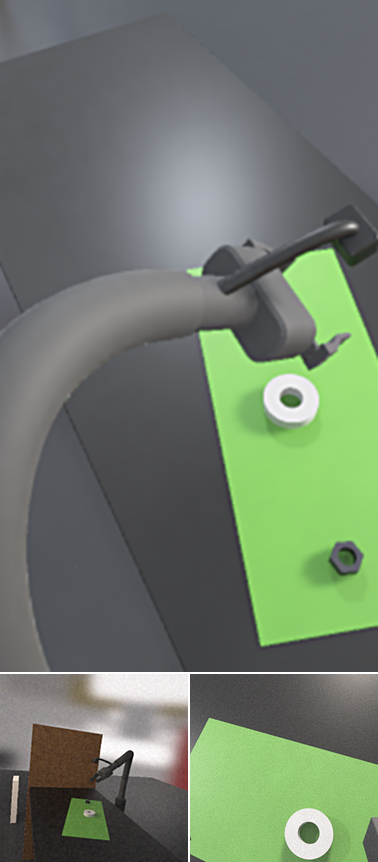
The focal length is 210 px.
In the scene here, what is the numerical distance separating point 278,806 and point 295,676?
0.259 metres

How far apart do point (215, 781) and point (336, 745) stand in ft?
0.733

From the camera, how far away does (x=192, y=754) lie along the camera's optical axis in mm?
402

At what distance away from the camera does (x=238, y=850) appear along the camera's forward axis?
32.8 centimetres

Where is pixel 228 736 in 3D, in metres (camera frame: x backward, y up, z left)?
(-0.397, 0.060, 0.105)

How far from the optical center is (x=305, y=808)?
0.325 meters

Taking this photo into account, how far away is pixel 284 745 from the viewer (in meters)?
0.366

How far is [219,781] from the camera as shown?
1.222 feet

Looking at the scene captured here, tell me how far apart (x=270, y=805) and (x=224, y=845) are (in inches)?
3.77

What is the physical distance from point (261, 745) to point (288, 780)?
83mm

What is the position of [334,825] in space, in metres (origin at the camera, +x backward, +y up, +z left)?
(-0.307, -0.088, -0.077)

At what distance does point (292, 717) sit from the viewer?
38.2 centimetres

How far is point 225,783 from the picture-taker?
368 mm

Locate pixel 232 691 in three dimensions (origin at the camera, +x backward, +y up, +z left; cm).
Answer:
(-43.0, 15.8, 10.7)

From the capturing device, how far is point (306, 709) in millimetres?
380

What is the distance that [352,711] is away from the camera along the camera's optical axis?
0.359 meters

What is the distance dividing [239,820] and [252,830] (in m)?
0.028
